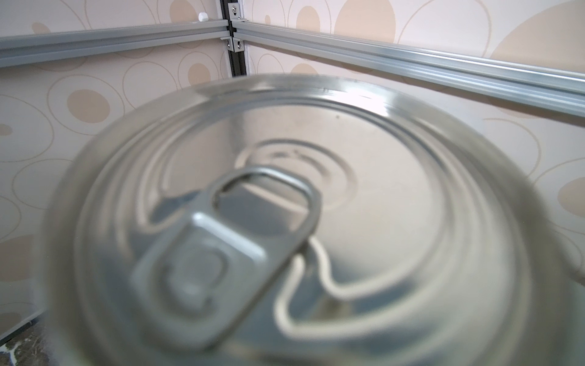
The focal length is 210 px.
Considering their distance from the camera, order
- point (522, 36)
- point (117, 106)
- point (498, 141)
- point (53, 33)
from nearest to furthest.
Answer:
point (522, 36)
point (498, 141)
point (53, 33)
point (117, 106)

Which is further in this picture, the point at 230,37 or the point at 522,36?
the point at 230,37

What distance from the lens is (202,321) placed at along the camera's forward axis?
0.065 metres

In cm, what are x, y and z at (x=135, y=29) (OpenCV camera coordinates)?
(-28.0, -25.1, 36.3)

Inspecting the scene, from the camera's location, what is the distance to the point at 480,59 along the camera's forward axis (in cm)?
23.9

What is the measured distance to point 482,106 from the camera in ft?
0.878

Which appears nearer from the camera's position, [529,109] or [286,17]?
[529,109]

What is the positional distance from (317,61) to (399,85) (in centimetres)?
16.3

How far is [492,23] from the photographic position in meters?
0.228

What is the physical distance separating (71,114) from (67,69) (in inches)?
2.87

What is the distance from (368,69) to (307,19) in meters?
0.145

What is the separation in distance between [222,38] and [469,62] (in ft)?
1.567

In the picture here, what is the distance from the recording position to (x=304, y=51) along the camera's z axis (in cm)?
37.7

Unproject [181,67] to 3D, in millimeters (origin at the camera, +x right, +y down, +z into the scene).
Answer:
(-253, -241, 466)

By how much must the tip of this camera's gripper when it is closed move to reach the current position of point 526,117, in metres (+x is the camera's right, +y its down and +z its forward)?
(0.282, -0.121, 0.151)

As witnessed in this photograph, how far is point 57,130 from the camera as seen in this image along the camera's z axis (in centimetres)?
36.7

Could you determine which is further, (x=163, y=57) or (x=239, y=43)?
(x=239, y=43)

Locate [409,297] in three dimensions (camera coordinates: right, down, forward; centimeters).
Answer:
(4.1, 3.8, 7.1)

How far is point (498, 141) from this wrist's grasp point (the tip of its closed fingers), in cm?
34.4

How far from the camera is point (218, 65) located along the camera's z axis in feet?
1.724

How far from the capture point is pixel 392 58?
28.9 cm

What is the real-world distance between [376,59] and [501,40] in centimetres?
13.4

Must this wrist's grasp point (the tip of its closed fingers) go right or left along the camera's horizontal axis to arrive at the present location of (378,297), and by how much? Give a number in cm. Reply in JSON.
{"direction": "right", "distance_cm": 3.1}

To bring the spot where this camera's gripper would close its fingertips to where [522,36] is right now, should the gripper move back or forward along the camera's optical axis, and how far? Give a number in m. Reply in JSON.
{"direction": "forward", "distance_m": 0.124}

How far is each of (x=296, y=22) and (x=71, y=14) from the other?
0.367m

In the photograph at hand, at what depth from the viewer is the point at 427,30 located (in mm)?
269

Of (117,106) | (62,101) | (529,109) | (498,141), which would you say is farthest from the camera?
(117,106)
